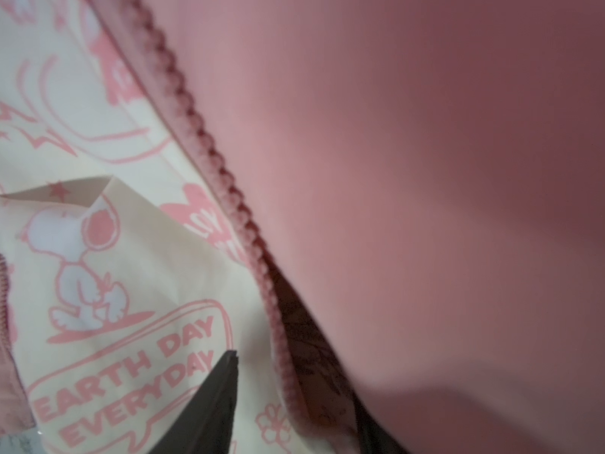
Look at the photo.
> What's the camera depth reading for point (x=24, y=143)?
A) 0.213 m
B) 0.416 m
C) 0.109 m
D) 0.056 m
C) 0.109 m
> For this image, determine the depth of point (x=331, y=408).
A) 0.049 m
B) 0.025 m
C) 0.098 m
C) 0.098 m
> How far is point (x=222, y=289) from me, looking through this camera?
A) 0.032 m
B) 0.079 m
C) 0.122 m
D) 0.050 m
C) 0.122 m
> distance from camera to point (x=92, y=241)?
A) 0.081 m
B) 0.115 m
B) 0.115 m
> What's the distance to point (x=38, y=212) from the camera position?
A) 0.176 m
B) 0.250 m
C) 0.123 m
C) 0.123 m
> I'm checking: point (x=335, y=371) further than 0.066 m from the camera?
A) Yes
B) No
A) Yes
